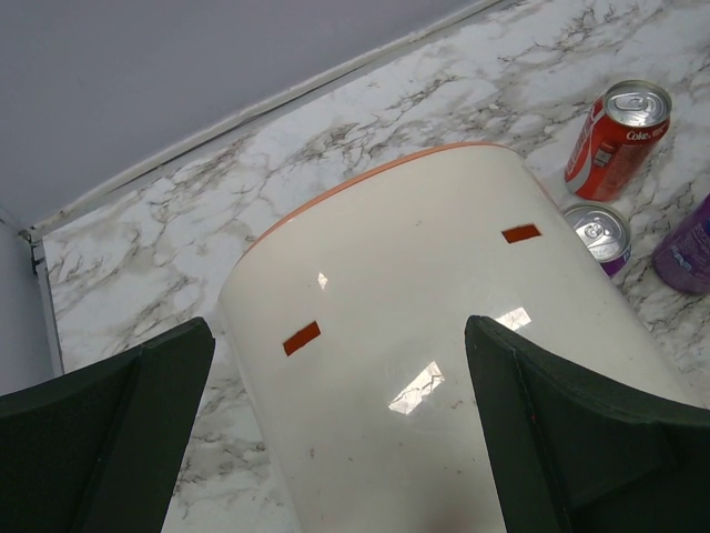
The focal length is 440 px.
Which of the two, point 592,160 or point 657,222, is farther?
point 657,222

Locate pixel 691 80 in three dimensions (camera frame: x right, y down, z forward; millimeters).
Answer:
(391, -225, 506)

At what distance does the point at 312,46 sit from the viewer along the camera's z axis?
0.570 m

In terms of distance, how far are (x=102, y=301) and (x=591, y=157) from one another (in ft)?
1.816

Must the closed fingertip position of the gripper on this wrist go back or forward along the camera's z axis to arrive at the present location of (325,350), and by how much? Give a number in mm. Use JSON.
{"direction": "forward", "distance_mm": 43}

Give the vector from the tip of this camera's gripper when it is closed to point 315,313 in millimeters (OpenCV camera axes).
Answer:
(-13, 0, 49)

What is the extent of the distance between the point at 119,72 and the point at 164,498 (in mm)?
524

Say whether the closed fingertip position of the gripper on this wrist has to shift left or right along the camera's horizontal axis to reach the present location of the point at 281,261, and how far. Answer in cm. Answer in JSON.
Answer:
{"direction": "left", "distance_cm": 3.0}

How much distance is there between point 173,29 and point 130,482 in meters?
0.523

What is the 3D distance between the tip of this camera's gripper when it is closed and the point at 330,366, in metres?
0.047

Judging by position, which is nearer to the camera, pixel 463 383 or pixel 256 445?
pixel 463 383

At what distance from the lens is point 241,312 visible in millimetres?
224

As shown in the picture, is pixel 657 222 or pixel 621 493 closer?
pixel 621 493

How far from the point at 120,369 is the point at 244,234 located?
1.424 ft

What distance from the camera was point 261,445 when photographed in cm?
41.6

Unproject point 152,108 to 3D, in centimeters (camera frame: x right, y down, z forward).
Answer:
(-26.0, -20.6, 54.2)

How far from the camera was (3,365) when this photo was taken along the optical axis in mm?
456

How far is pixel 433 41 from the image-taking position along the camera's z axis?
0.598m

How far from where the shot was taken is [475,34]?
590 millimetres

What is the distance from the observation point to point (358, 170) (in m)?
0.529

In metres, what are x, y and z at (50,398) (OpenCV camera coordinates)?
(-0.057, 0.023, 0.080)

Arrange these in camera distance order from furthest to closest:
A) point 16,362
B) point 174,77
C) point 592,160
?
point 174,77, point 16,362, point 592,160

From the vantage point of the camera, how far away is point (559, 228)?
0.221 m

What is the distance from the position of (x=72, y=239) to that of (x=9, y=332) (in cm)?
13.4

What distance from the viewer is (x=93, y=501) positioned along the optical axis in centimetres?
8.3

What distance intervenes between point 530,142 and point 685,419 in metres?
0.502

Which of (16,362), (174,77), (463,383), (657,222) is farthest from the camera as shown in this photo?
(174,77)
